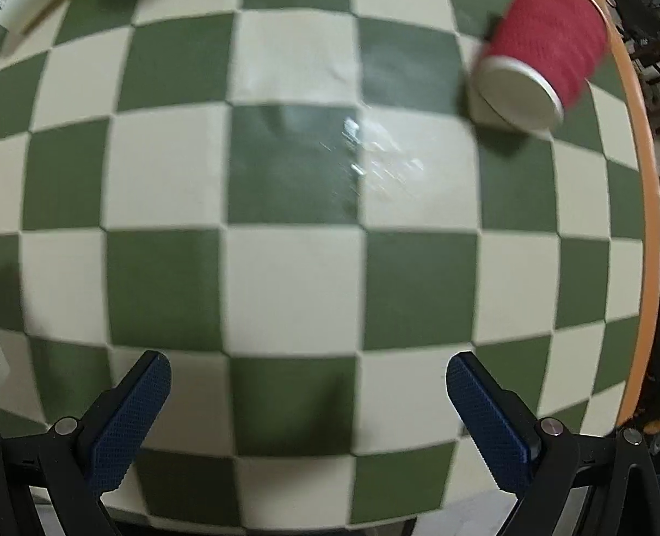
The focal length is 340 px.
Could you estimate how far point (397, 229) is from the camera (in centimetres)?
18.3

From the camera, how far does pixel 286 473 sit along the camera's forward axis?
0.186 m

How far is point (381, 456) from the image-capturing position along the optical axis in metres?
0.194

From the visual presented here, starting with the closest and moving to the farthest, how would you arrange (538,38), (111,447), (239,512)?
(111,447) → (538,38) → (239,512)

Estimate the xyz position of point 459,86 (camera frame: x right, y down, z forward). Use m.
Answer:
(0.086, -0.116, 0.182)

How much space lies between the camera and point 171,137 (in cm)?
16.0

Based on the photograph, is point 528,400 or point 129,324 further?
point 528,400

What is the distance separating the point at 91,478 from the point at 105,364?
5.65 inches

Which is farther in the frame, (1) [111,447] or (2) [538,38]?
(2) [538,38]

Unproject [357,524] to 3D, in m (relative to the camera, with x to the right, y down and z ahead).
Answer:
(0.025, 0.194, 0.197)

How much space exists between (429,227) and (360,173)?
0.050 m

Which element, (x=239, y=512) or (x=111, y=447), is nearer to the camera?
(x=111, y=447)

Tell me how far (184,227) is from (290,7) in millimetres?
153

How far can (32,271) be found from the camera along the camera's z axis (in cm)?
15.2

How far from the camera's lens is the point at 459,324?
0.634 feet

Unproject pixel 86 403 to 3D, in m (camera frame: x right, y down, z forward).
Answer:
(-0.158, 0.092, 0.164)

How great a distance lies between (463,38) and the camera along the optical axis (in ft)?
0.590

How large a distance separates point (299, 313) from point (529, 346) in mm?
165

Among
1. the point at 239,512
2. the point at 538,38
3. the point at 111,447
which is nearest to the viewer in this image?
the point at 111,447

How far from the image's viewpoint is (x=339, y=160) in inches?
6.89

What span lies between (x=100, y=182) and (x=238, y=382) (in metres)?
0.142

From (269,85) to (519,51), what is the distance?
15.3 centimetres

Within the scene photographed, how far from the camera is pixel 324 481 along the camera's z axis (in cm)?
19.0
